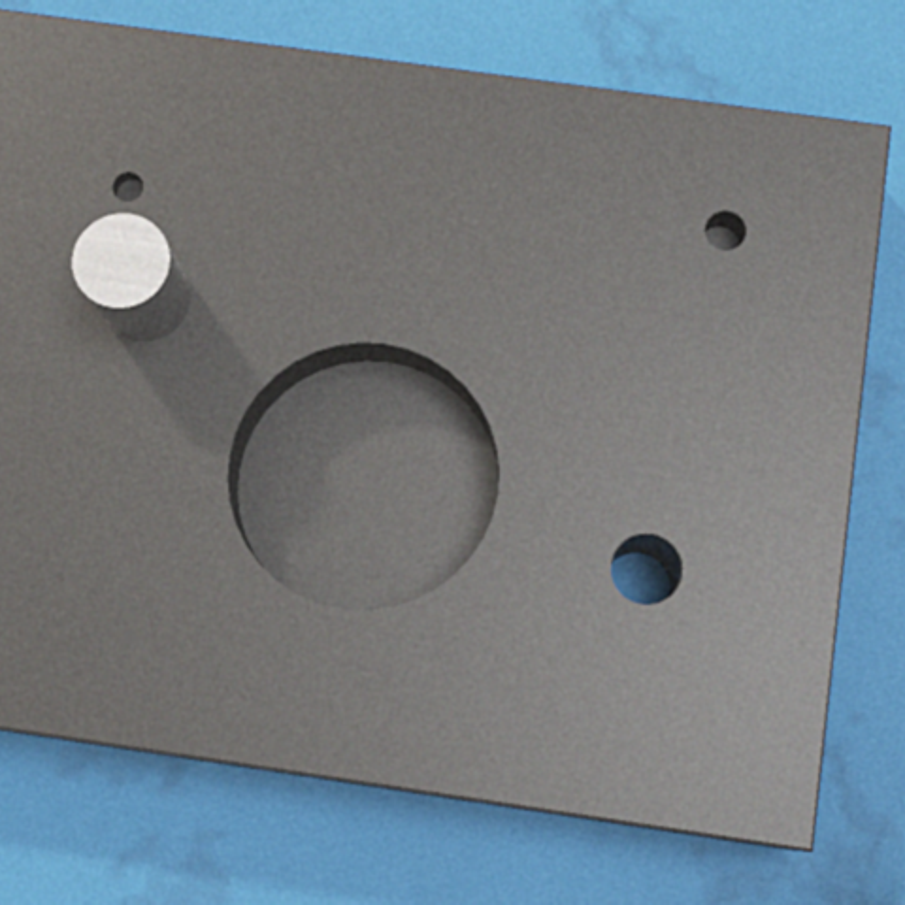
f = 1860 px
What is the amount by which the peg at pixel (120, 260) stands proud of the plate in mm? 20
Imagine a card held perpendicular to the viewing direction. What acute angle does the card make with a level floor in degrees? 11
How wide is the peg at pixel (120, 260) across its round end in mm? 14
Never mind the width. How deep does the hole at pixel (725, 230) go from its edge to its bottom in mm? 8
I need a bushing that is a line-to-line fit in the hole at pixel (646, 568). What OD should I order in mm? 11
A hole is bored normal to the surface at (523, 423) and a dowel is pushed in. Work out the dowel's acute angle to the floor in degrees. 90
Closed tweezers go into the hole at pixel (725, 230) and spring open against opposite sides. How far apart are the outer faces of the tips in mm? 7
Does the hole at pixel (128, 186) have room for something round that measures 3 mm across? yes
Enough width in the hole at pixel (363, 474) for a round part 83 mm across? no
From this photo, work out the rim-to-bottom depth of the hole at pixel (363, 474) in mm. 12
